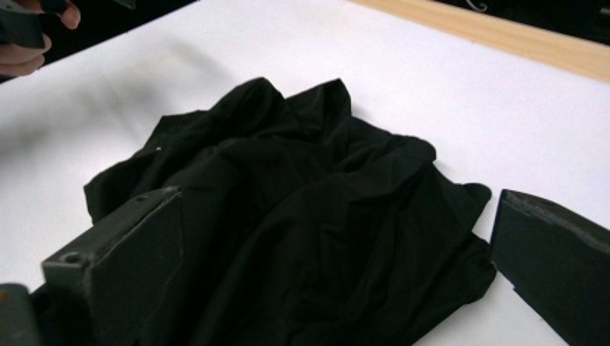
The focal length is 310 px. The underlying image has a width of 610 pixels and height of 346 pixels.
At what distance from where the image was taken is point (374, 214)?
0.173 metres

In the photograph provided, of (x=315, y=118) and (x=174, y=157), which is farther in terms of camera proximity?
(x=315, y=118)

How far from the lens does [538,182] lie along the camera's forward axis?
0.200m

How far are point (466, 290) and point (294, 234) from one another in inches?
3.78

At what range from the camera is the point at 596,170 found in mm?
198

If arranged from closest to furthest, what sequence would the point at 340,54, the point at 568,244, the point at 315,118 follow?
the point at 568,244, the point at 315,118, the point at 340,54

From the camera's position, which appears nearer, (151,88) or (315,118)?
(315,118)

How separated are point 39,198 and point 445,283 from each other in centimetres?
32.4

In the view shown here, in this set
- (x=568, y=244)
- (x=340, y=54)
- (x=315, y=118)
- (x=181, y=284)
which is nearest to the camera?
(x=568, y=244)

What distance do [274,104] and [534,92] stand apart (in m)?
0.209

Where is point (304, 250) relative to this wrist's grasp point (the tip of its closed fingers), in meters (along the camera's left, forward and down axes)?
(0.009, 0.034, 0.030)

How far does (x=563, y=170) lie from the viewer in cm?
20.2

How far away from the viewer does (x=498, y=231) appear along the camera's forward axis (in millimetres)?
82

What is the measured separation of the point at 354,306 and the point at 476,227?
3.81 inches

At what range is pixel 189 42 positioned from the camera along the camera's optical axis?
414 millimetres

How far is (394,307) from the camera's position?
0.521 ft

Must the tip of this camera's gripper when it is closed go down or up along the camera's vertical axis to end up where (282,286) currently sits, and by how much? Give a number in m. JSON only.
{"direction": "down", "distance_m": 0.046}

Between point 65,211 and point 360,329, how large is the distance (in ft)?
0.819

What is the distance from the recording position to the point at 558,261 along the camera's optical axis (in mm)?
67

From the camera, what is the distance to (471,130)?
0.236 meters

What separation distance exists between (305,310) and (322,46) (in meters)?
0.288

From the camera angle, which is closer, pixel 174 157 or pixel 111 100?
pixel 174 157

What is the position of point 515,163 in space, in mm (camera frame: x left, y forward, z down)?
(-144, 211, -6)

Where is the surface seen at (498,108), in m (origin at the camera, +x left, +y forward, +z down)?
(-0.153, 0.245, -0.050)

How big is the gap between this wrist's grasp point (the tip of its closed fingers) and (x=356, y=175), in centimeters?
6.3

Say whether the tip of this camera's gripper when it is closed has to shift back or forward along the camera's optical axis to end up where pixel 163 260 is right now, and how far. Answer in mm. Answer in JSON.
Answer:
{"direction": "back", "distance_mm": 42}

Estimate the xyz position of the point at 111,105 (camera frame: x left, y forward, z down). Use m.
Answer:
(0.214, 0.345, -0.074)
